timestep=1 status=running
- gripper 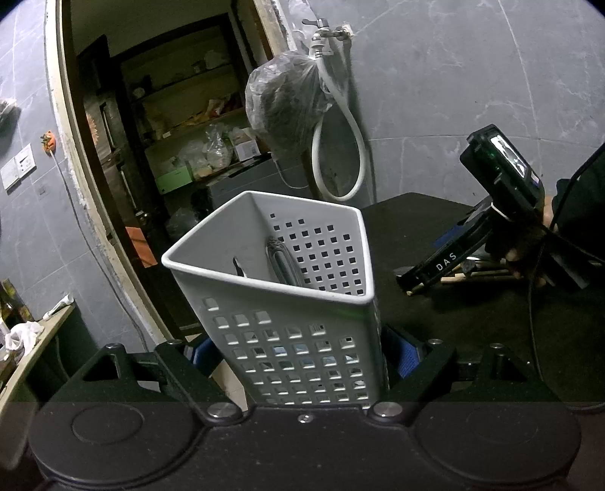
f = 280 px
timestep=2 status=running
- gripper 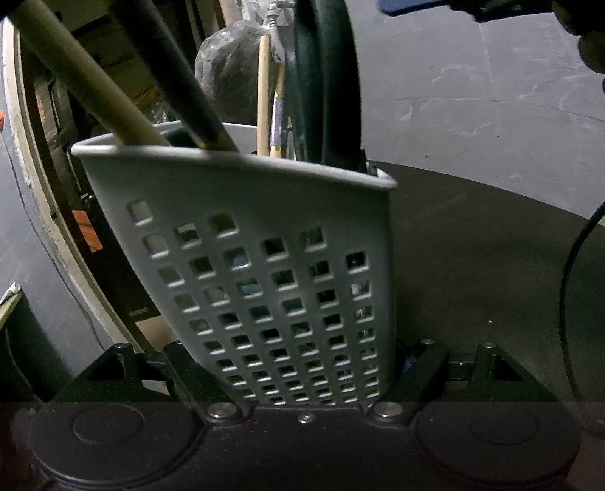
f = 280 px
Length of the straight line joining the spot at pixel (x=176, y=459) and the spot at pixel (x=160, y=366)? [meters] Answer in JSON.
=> {"value_m": 0.055}
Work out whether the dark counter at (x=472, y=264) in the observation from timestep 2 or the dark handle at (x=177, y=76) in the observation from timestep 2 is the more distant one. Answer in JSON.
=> {"value": "dark counter"}
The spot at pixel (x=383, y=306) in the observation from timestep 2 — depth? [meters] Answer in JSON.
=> {"value_m": 0.082}
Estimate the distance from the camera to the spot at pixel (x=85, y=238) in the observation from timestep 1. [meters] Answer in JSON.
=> {"value_m": 0.676}
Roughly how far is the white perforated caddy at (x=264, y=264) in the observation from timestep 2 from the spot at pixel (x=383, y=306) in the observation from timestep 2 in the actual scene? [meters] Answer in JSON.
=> {"value_m": 0.038}
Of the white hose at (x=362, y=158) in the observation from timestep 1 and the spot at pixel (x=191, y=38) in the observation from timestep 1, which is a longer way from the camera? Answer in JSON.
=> {"value": "spot at pixel (x=191, y=38) in the observation from timestep 1"}
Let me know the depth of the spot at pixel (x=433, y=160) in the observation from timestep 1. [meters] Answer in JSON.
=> {"value_m": 0.546}
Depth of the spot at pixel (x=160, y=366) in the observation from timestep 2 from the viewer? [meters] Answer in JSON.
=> {"value_m": 0.088}
